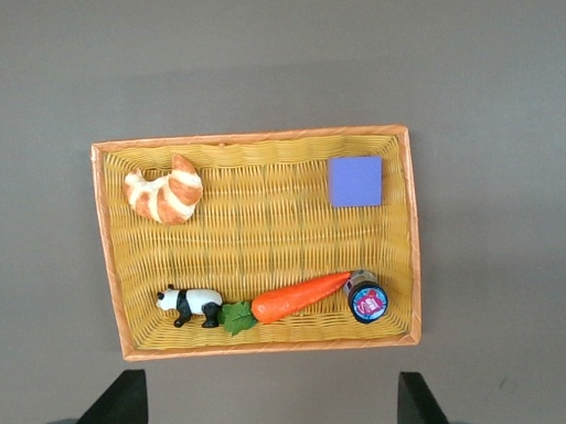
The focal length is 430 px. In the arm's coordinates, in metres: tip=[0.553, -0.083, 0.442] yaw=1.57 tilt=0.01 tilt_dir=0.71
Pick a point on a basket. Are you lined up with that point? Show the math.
Basket: pixel (265, 230)
Going straight down, the gripper lands at: (289, 248)
Error right in the picture ≈ -0.033 m
Error up in the picture ≈ 0.027 m
Picture right, in the arm's axes = (cos(yaw), sin(yaw)) = (cos(1.57), sin(1.57)) = (0.001, 1.000)
Picture up, in the arm's axes = (-sin(yaw), cos(yaw)) = (-1.000, 0.001)
Move = error right × picture right + error up × picture up = -0.033 × (0.001, 1.000) + 0.027 × (-1.000, 0.001) = (-0.027, -0.033) m
Goal = tip + move = (0.553, -0.083) + (-0.027, -0.033) = (0.526, -0.116) m
Length of the move = √((-0.027)² + (-0.033)²) = 0.043 m
Lined up (within 0.02 m)? 0.043 ≥ 0.02, so no
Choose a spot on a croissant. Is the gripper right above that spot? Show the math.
Croissant: pixel (167, 200)
Going straight down, the gripper lands at: (289, 248)
Error right in the picture ≈ -0.155 m
Error up in the picture ≈ 0.071 m
Picture right, in the arm's axes = (cos(yaw), sin(yaw)) = (cos(1.57), sin(1.57)) = (0.001, 1.000)
Picture up, in the arm's axes = (-sin(yaw), cos(yaw)) = (-1.000, 0.001)
Move = error right × picture right + error up × picture up = -0.155 × (0.001, 1.000) + 0.071 × (-1.000, 0.001) = (-0.071, -0.155) m
Goal = tip + move = (0.553, -0.083) + (-0.071, -0.155) = (0.482, -0.238) m
Length of the move = √((-0.071)² + (-0.155)²) = 0.170 m
Lined up (within 0.02 m)? 0.170 ≥ 0.02, so no
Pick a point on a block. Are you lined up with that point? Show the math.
Block: pixel (353, 176)
Going straight down, the gripper lands at: (289, 248)
Error right in the picture ≈ 0.082 m
Error up in the picture ≈ 0.097 m
Picture right, in the arm's axes = (cos(yaw), sin(yaw)) = (cos(1.57), sin(1.57)) = (0.001, 1.000)
Picture up, in the arm's axes = (-sin(yaw), cos(yaw)) = (-1.000, 0.001)
Move = error right × picture right + error up × picture up = 0.082 × (0.001, 1.000) + 0.097 × (-1.000, 0.001) = (-0.097, 0.082) m
Goal = tip + move = (0.553, -0.083) + (-0.097, 0.082) = (0.456, -0.001) m
Length of the move = √((-0.097)² + 0.082²) = 0.127 m
Lined up (within 0.02 m)? 0.127 ≥ 0.02, so no
